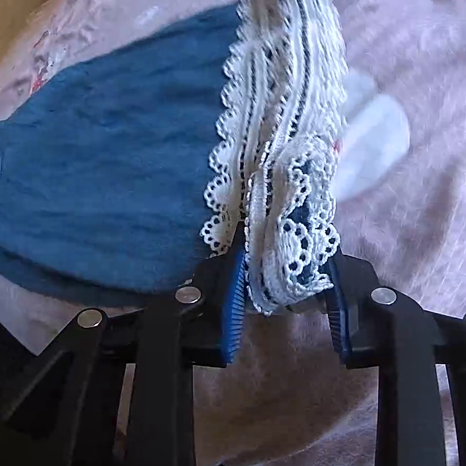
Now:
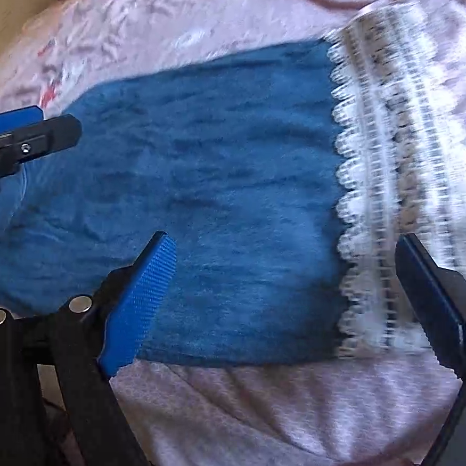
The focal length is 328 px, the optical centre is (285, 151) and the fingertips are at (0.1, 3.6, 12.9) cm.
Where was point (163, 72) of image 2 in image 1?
[114, 51]
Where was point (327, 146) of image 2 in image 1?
[216, 101]
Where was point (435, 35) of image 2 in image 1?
out of view
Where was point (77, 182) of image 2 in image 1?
[39, 154]
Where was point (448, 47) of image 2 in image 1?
out of view
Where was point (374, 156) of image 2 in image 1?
[250, 106]
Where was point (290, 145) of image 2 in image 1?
[187, 104]
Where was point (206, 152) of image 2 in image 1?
[126, 118]
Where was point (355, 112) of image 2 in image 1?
[242, 64]
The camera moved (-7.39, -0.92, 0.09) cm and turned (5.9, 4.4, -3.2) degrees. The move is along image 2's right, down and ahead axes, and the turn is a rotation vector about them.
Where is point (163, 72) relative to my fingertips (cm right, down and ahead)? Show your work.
In image 1: (114, 51)
Lens distortion: too large to triangulate
Depth by eye: about 26.7 cm
Right of the camera: about -10.7 cm
Down from the camera: about -7.0 cm
Offset = (right, down, depth) - fingertips = (-10.7, -7.0, 26.7) - (0.1, 3.6, 12.9) = (-10.8, -10.6, 13.8) cm
If I closed now, would that point be between the fingertips? no
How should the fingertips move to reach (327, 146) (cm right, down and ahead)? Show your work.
In image 1: (216, 101)
Lens distortion: small
Corrected for the turn = (216, 101) rotated by (-5.9, -4.4, 3.2) degrees = (192, 130)
Disparity in x = 192 - 327 = -135 px
Pixels from centre = 192 - 285 = -93 px
Depth = (focal length * move right - pixels from centre * move ahead) / disparity = (328 * (-7.39) - (-93) * 0.09) / (-135) = (-2423.92 - (-8.37)) / (-135) = -2415.55 / (-135) = 17.9 cm
Right of the camera = (x - centre x) * depth / focal length = (327 - 285) * 17.9 / 328 = 2.3 cm
Down from the camera = (y - centre y) * depth / focal length = (146 - 151) * 17.9 / 328 = -0.3 cm
Offset = (right, down, depth) - fingertips = (2.3, -0.3, 17.9) - (0.1, 3.6, 12.9) = (2.2, -3.9, 5.0) cm
If I closed now, would that point be between the fingertips? no
